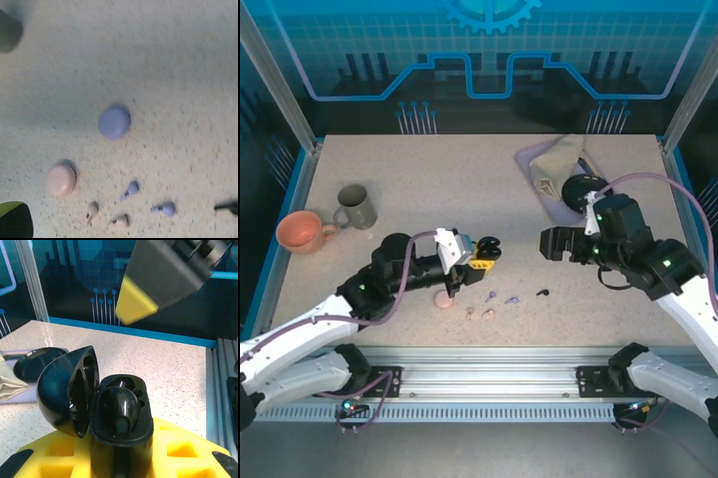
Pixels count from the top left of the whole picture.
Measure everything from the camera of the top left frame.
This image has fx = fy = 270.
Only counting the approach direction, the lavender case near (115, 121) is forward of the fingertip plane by 282 mm.
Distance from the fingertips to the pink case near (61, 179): 353 mm.
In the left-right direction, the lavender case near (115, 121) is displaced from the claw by 64 mm left.
